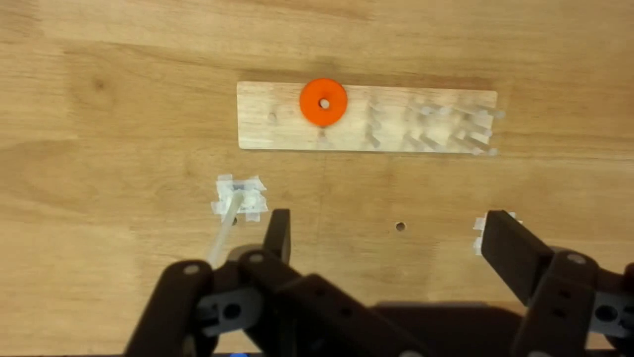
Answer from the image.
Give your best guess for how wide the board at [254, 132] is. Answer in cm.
about 5.4 centimetres

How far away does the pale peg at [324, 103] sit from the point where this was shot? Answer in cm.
about 29.1 centimetres

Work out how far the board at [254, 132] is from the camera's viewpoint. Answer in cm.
about 29.6 centimetres

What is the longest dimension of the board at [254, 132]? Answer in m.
about 0.225 metres

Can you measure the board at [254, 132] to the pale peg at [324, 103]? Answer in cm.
about 6.1 centimetres

